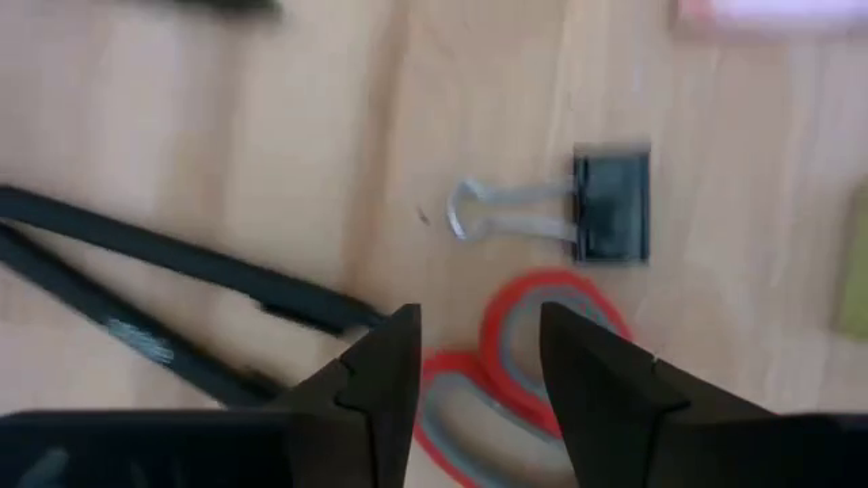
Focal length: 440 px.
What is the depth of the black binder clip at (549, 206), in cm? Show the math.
True size ≈ 5.8 cm
Edge pixels: (448, 206), (648, 206)
Size in pixels = 648 − 448 = 200 px
Depth = focal length × true size ÷ size in pixels = 440 × 5.8 ÷ 200 = 12.8 cm
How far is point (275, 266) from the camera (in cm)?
13.8
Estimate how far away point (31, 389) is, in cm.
14.4
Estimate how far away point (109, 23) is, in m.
0.137
